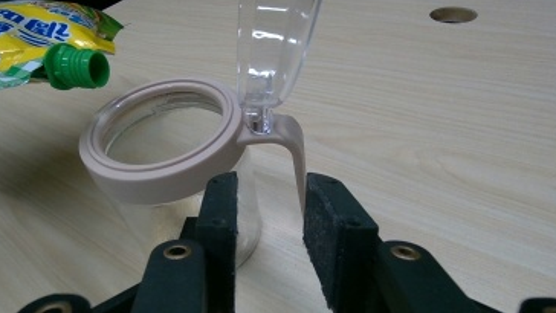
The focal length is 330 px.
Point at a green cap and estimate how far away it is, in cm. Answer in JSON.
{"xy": [77, 67], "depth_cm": 14.9}
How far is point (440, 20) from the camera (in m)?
0.387
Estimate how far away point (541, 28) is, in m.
0.344
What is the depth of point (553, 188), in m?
0.210
